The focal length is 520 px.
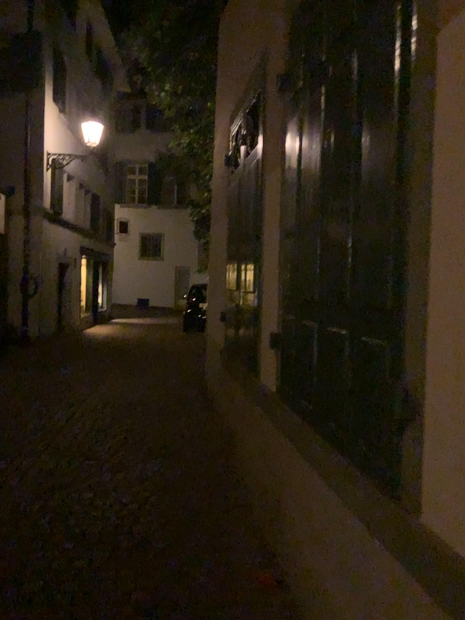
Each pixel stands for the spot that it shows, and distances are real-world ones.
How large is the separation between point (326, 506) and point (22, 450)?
10.5 ft

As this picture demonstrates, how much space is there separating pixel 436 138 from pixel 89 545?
2.76 meters

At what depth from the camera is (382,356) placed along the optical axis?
1675 millimetres

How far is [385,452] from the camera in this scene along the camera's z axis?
5.39 ft

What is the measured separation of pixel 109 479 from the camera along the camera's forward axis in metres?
3.86

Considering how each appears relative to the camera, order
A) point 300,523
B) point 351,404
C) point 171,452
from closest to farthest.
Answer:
1. point 351,404
2. point 300,523
3. point 171,452

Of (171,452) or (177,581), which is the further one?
(171,452)

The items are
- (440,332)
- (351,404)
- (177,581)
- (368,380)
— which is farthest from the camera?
(177,581)

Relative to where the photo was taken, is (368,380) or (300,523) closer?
(368,380)

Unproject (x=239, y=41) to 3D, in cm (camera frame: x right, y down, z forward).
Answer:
(7, -227, 448)

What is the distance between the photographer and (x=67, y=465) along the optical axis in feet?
13.5

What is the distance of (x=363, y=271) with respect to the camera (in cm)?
183

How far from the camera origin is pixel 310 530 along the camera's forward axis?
2.28 meters

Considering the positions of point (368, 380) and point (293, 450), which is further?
point (293, 450)

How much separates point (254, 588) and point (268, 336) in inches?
53.8

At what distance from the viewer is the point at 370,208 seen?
5.84 ft

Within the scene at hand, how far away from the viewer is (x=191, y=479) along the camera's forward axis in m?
3.89

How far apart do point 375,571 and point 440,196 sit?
1.18 metres

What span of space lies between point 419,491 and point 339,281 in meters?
0.89

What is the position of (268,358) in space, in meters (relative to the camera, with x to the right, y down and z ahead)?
(0.23, 0.34, 3.17)

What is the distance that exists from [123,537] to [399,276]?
2.35 m

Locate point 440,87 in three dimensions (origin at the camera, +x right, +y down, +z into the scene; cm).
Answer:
(54, -56, 133)

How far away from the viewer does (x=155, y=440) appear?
478 cm
